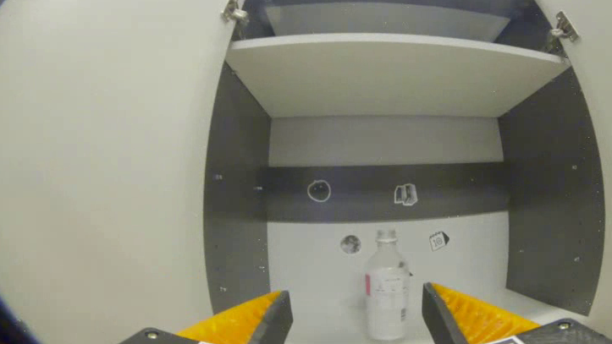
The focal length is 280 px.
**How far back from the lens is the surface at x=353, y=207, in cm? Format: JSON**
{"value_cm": 51.2}

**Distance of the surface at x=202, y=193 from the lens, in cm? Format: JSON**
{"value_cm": 26.2}

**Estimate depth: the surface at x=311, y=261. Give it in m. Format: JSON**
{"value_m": 0.505}

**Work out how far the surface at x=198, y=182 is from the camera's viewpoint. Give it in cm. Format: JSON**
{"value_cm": 25.5}

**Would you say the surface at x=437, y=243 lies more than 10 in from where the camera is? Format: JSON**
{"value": true}

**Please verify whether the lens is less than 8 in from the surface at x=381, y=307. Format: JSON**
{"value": false}

